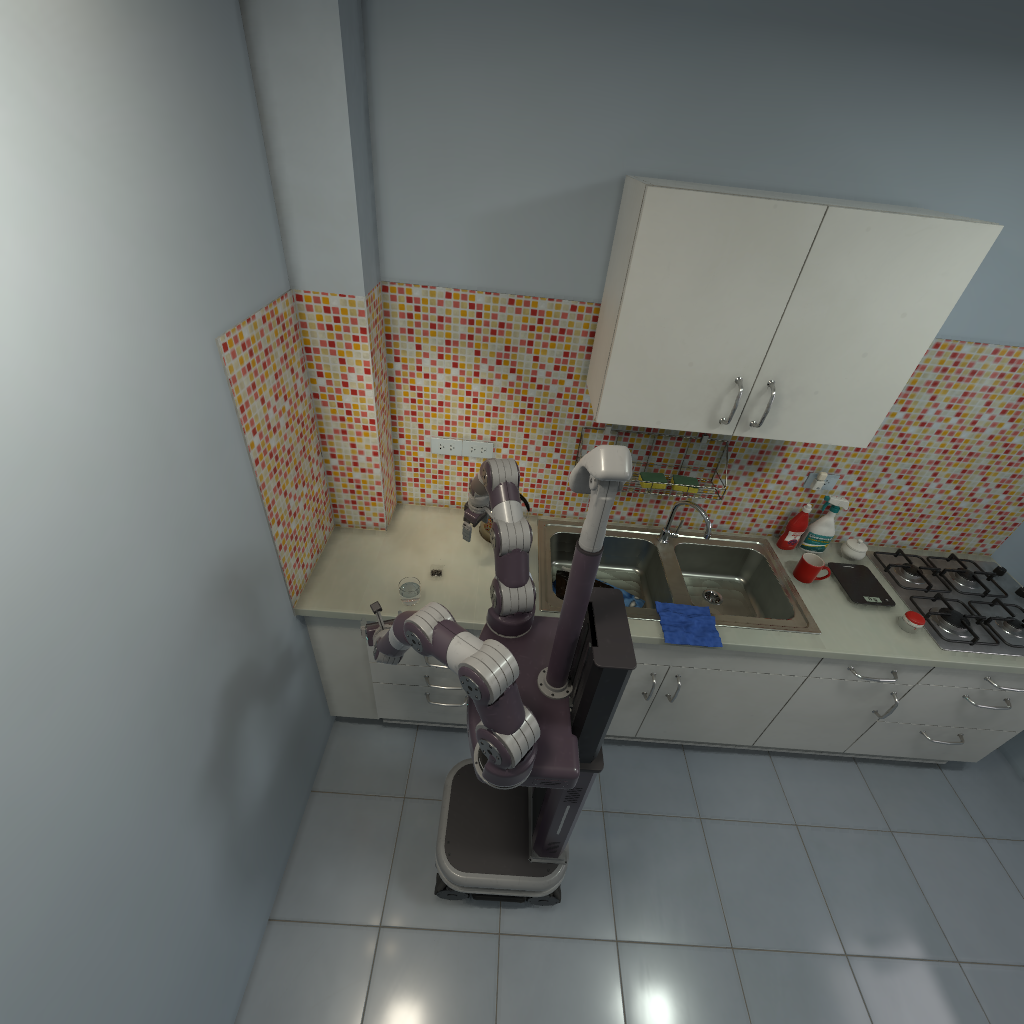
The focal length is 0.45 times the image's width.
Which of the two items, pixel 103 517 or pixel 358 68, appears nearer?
pixel 103 517

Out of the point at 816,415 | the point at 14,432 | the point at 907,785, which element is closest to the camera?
the point at 14,432

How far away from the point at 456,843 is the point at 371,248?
1.901 m

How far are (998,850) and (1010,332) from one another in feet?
6.736

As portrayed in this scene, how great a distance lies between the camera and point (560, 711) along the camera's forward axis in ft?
3.768

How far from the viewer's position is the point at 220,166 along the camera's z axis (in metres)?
1.018

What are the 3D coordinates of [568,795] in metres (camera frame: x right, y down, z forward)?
(0.153, 0.766, 1.316)

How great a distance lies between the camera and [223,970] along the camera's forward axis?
1345mm

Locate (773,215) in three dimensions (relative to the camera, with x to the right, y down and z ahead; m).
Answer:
(0.605, -0.686, 1.128)

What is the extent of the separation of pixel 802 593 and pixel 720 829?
101.4cm

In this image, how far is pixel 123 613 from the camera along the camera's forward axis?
0.858 metres

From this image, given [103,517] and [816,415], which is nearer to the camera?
[103,517]

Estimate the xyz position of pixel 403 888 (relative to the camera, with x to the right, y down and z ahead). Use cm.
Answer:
(-38.5, 133.4, 172.7)

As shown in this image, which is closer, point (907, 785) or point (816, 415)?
point (816, 415)

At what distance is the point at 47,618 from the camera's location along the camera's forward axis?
710 mm

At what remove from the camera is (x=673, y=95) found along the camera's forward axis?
124.3 centimetres

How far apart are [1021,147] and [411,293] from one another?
5.600ft

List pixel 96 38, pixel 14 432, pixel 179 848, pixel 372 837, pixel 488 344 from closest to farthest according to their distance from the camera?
pixel 14 432 < pixel 96 38 < pixel 179 848 < pixel 488 344 < pixel 372 837

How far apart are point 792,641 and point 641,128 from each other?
163.0cm

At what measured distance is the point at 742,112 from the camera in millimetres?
1260

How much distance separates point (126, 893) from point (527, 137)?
1.933 metres

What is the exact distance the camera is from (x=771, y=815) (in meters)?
2.029

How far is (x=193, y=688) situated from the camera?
1087mm
